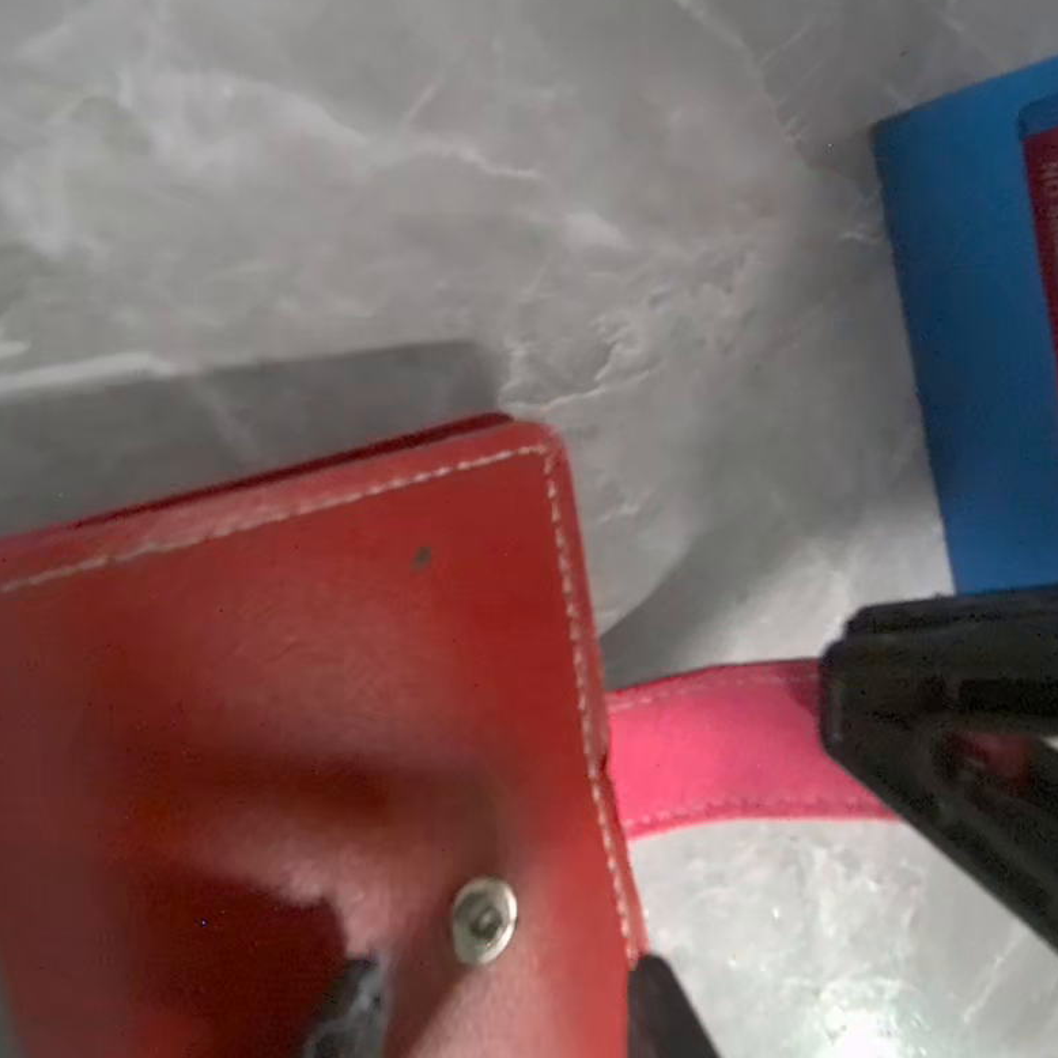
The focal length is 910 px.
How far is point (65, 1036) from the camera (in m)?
0.088
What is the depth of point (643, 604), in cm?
14.1
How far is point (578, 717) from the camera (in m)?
0.111
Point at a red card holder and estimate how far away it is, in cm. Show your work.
Position in the image: (267, 705)
Endpoints: (5, 994), (619, 836)
Apparent size = sqrt((619 - 5)**2 + (994 - 836)**2) = 634 px
Real size ~ 6.6 cm
Distance from the camera = focal length * real size / apparent size = 910 * 6.6 / 634 = 9.5 cm
